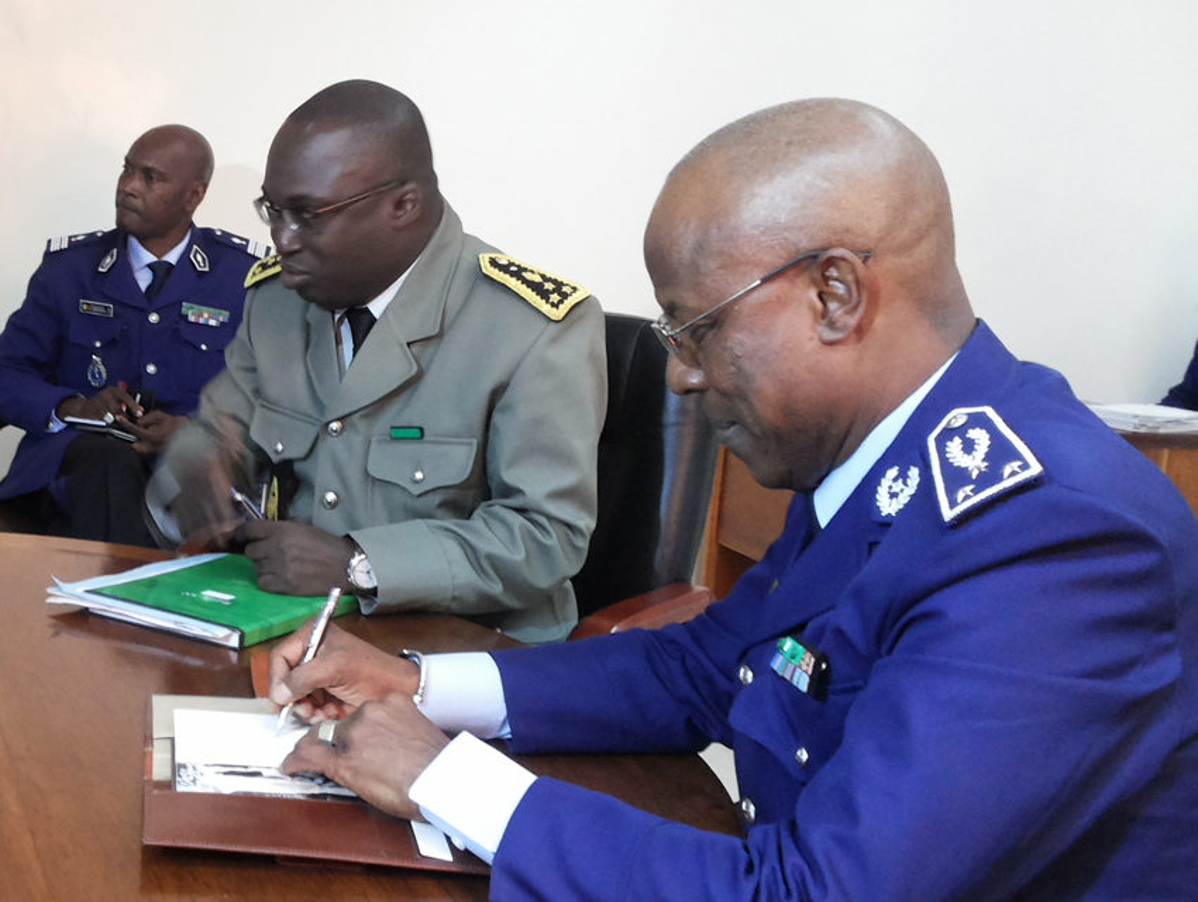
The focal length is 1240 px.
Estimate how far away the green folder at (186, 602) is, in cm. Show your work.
Opposite edges: (53, 579), (283, 635)
Real size ≈ 29.1 cm
Size in pixels = √((283 - 53)² + (635 - 579)²) = 237 px
Distance = focal length · real size / size in pixels = 1240 · 29.1 / 237 = 152.3 cm
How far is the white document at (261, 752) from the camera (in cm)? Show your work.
Opposite edges: (173, 785), (354, 794)
Real size ≈ 16.2 cm
Size in pixels = √((354 - 173)² + (794 - 785)²) = 181 px
Distance = focal length · real size / size in pixels = 1240 · 16.2 / 181 = 111.0 cm
